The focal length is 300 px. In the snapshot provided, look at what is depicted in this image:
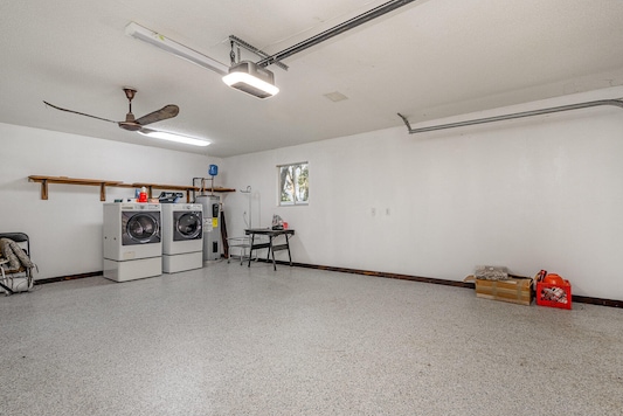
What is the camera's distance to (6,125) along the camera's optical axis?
5478 mm

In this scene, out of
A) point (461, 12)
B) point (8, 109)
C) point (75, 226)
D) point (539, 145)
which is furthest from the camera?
point (75, 226)

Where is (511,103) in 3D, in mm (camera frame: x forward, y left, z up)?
(4064, -2860, 1491)

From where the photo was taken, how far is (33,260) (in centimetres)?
566

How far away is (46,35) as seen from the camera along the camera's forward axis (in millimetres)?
2779

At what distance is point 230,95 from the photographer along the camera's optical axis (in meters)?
4.02

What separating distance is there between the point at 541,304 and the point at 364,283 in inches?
97.1

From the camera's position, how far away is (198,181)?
804 centimetres

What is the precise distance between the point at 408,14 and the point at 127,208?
5467 millimetres

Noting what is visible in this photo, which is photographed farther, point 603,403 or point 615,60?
point 615,60

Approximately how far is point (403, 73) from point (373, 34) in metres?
0.86

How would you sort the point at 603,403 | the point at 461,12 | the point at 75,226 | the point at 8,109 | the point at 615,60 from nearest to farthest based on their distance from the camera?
the point at 603,403
the point at 461,12
the point at 615,60
the point at 8,109
the point at 75,226

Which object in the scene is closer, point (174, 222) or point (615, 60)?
point (615, 60)

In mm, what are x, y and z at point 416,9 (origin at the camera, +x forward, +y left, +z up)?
(2229, -805, 1499)

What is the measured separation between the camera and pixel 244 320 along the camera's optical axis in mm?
3380

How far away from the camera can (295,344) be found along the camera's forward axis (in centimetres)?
273

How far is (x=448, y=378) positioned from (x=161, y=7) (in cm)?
341

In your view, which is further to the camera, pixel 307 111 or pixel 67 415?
pixel 307 111

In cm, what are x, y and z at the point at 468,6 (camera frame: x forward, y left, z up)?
(216, -117, 150)

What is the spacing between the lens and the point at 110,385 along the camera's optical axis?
7.26 feet

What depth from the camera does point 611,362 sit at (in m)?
2.11

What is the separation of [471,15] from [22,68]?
172 inches

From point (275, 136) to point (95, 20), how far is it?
12.2ft
